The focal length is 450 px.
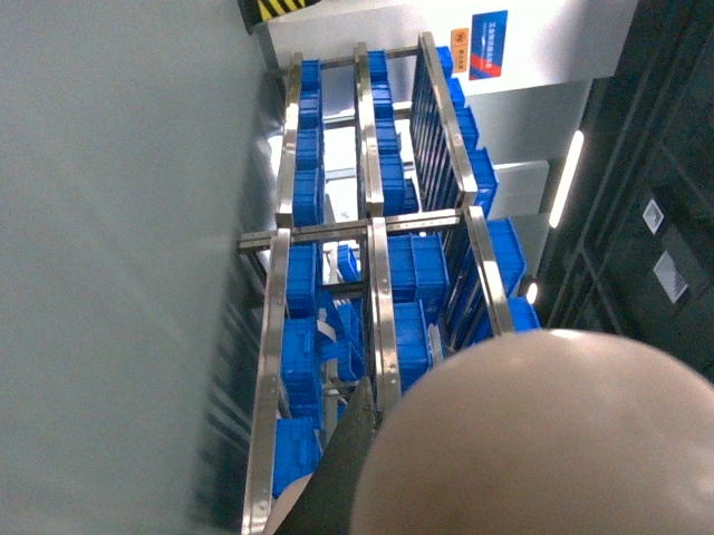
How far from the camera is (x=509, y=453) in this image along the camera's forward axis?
0.070m

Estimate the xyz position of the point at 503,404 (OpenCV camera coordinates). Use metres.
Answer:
(0.023, 0.022, 0.077)

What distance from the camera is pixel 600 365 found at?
3.04 inches

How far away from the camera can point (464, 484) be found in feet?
0.228

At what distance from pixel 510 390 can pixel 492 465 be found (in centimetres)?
1.4

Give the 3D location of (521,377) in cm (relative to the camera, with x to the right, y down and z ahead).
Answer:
(2.7, 1.8, 7.9)

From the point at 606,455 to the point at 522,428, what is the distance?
0.012m

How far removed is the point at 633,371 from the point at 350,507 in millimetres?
57

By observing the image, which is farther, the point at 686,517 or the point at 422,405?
the point at 422,405

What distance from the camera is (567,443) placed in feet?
0.227

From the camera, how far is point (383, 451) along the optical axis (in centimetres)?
8.4

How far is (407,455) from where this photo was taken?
0.078 meters

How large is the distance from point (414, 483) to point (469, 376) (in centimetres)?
2.1

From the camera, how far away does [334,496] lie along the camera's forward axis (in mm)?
89

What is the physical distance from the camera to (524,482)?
0.220 ft

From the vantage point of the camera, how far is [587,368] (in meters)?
0.077

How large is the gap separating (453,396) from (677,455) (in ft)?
0.112

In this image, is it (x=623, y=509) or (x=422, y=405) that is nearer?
(x=623, y=509)

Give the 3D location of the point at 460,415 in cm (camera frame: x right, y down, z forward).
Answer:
(1.6, 2.4, 7.8)
